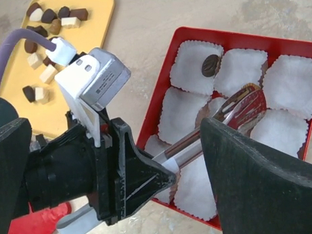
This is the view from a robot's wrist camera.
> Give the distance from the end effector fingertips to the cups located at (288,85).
About 34 cm from the cups located at (288,85).
